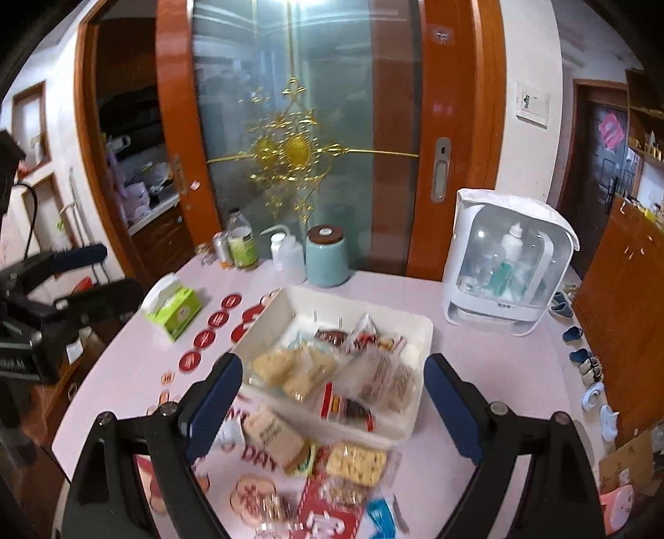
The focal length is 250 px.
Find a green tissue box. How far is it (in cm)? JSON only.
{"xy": [174, 307], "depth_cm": 52.4}
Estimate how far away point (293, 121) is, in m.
0.52
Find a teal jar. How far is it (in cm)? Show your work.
Position in the image: (328, 256)
Edges: (321, 224), (330, 287)
Apparent size = sqrt((330 - 321)^2 + (287 - 224)^2) = 64 px
Physical size ≈ 16.3 cm
Distance from the camera = focal length * physical size / apparent size = 250 * 16.3 / 64 = 63.7 cm
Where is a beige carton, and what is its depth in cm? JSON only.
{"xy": [275, 439], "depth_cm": 34.2}
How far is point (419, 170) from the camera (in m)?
0.53
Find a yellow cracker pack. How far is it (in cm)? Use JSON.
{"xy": [355, 456], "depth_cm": 31.6}
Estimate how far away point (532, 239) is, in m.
0.38
